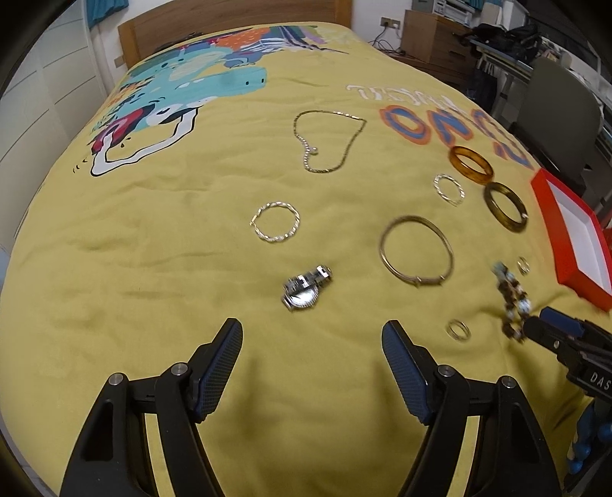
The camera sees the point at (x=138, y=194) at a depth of 21.9 centimetres.
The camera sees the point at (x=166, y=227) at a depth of 19.4 centimetres.
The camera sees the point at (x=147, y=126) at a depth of 31.6 centimetres.
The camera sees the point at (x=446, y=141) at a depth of 27.9 centimetres.
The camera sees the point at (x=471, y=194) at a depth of 22.3 centimetres.
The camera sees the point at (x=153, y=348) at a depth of 14.2 centimetres.
